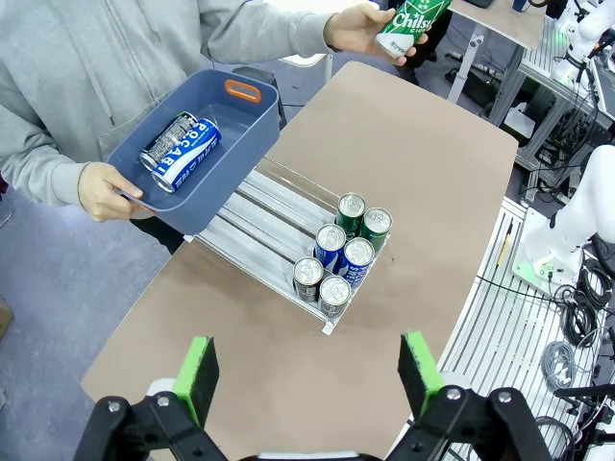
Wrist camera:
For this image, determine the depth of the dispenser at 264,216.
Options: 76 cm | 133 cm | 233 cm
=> 76 cm
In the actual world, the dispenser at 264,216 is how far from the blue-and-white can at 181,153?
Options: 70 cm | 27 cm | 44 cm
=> 27 cm
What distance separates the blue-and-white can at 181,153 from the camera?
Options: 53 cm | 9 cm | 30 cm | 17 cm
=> 53 cm
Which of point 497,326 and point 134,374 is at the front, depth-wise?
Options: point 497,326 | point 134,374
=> point 134,374
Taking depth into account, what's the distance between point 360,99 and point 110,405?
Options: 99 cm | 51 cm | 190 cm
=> 99 cm
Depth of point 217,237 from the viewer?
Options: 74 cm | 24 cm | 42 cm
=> 74 cm
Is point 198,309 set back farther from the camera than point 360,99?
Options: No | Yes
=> No
